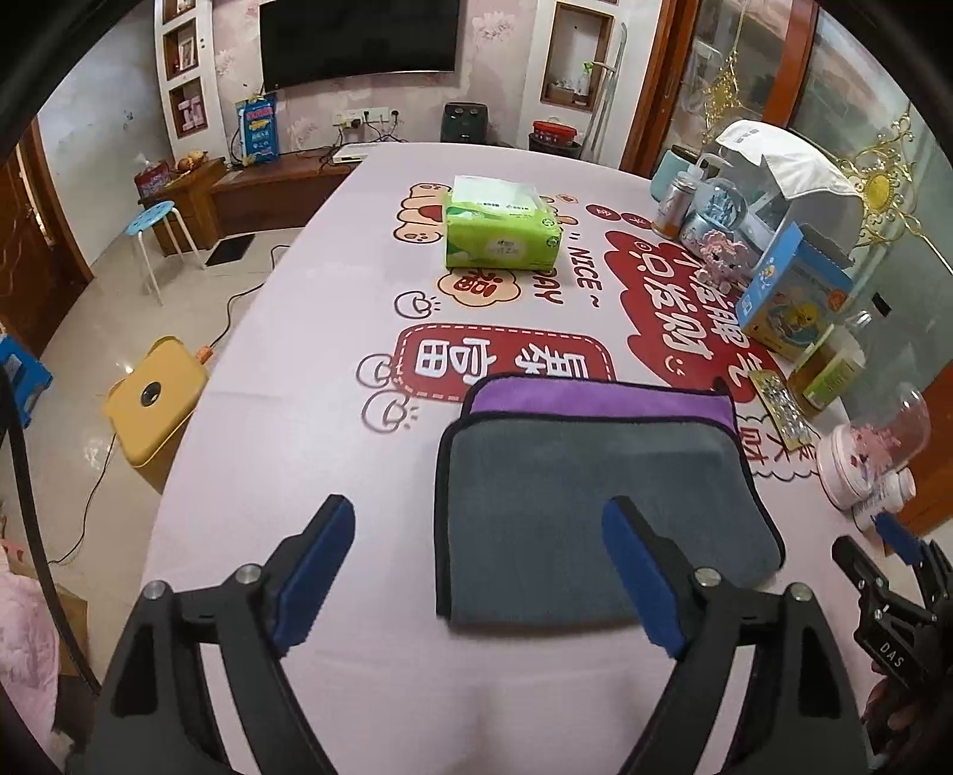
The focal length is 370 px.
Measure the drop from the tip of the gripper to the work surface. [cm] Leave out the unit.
13.2

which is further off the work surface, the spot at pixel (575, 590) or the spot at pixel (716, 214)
spot at pixel (716, 214)

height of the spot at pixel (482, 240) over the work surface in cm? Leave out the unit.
4.3

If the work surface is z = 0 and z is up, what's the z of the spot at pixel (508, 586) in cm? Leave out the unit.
2.7

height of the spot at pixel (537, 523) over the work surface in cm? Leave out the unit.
1.7

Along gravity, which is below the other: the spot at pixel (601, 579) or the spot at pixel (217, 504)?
spot at pixel (217, 504)

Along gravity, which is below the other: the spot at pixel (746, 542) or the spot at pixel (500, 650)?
spot at pixel (500, 650)

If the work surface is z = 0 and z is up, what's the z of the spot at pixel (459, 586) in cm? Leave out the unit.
3.2

